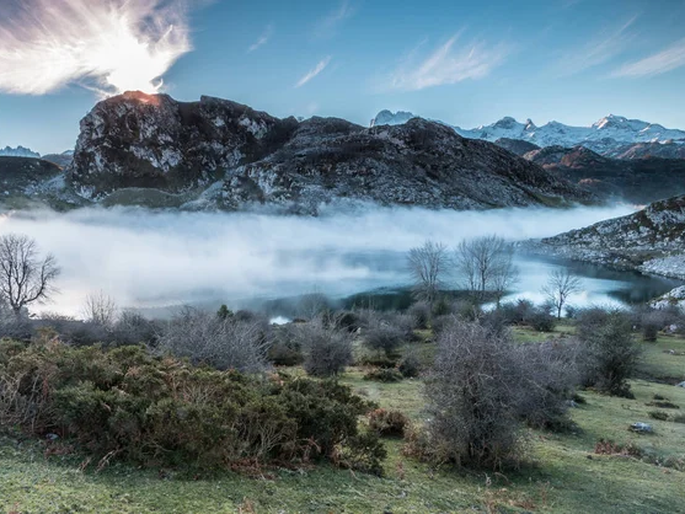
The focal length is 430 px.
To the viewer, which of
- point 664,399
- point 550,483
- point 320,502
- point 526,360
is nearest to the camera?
point 320,502

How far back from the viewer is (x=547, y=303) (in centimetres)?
6737

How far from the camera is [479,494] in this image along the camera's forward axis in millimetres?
10282

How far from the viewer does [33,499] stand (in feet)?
21.3

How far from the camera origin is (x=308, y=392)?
502 inches

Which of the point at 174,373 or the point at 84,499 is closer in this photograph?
the point at 84,499

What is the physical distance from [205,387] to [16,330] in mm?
31542

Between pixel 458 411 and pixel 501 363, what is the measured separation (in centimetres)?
191

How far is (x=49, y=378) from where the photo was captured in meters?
10.0

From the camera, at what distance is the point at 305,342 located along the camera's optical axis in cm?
3414

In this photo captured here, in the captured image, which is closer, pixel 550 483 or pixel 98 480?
pixel 98 480

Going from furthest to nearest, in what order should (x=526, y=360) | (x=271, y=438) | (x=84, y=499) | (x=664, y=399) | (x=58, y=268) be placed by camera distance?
1. (x=58, y=268)
2. (x=664, y=399)
3. (x=526, y=360)
4. (x=271, y=438)
5. (x=84, y=499)

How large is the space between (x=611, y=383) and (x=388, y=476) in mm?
24779

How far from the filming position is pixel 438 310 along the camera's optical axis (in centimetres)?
5701

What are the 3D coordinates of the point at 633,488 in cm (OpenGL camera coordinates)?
(780, -621, -1167)

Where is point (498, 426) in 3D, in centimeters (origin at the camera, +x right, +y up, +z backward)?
(450, -488, -1253)

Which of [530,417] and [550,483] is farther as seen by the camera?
[530,417]

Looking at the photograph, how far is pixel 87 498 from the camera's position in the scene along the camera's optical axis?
6829 millimetres

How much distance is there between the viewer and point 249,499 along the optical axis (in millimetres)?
7654

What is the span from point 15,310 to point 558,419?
53491 millimetres

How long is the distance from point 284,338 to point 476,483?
36.2 m

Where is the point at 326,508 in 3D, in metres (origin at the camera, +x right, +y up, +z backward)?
(-0.29, -4.61, -7.96)

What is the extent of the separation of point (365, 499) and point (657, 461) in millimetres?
12899
